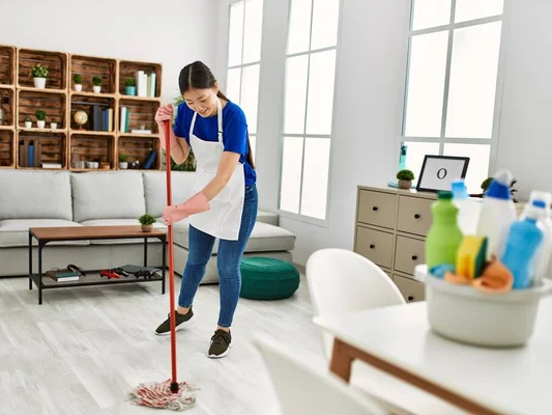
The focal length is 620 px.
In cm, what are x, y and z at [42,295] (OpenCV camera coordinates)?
(-160, 60, 426)

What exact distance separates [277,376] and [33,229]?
3.54 metres

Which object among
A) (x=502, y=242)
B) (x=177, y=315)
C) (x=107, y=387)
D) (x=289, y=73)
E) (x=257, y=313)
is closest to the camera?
(x=502, y=242)

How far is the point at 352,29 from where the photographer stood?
16.1 feet

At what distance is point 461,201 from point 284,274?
326 cm

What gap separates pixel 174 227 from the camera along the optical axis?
16.7 feet

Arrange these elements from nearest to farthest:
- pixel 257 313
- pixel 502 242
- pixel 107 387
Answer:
pixel 502 242 → pixel 107 387 → pixel 257 313

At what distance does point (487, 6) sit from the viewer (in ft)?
12.8

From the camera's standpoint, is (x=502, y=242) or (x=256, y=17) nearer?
(x=502, y=242)

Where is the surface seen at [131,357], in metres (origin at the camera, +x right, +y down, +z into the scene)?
(-0.73, 0.75, 3.12)

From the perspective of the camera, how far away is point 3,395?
260 cm

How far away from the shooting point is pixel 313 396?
1020mm

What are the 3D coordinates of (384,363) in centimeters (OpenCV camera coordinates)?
(21, 30, 120)

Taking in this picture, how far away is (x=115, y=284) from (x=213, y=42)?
3.53 m

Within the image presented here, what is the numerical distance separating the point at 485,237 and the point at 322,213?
13.7 feet

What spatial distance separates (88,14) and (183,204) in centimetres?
439

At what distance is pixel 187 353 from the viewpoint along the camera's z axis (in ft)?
10.6

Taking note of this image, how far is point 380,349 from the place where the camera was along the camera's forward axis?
3.94 ft

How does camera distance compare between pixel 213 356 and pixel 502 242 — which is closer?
pixel 502 242

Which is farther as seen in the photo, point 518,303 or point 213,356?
point 213,356

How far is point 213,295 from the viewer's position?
4496mm

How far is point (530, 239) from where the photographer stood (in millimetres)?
1132

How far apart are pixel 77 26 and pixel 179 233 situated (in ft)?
8.98
